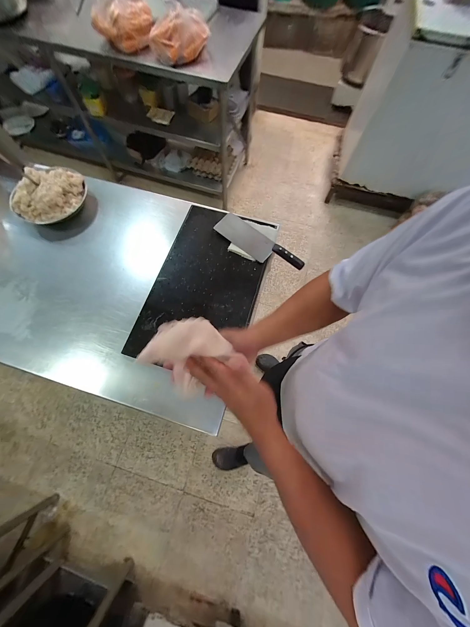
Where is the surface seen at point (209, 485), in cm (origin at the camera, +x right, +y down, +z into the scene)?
(-14.3, 96.7, 123.5)

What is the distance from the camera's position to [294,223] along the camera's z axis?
1.937 m

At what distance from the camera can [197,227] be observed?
0.745 m

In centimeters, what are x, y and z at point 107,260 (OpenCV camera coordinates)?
(-43.6, -18.2, 75.2)

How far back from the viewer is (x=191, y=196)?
6.707 ft

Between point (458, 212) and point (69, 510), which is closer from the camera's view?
point (458, 212)

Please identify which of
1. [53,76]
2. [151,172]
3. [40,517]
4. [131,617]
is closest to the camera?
[131,617]

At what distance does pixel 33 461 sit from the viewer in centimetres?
126.3

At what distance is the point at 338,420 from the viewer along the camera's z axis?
27.0cm

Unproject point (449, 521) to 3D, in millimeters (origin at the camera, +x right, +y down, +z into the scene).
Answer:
(147, 143, 151)

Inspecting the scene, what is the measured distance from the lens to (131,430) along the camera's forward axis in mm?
1322

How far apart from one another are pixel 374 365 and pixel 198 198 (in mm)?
2167

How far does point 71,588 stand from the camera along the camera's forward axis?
2.998 ft

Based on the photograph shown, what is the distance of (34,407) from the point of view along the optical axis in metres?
1.339

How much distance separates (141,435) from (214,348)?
129.5cm

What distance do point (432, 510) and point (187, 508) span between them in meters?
1.440

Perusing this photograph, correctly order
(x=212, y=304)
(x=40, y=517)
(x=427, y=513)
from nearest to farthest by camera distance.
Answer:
(x=427, y=513) → (x=212, y=304) → (x=40, y=517)

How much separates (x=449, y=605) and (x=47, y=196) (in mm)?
1099

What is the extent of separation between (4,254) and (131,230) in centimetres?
41.9

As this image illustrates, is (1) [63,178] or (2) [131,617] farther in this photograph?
(2) [131,617]

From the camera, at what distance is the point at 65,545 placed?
43.88 inches

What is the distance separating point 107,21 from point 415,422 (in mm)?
1825

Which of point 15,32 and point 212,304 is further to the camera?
point 15,32
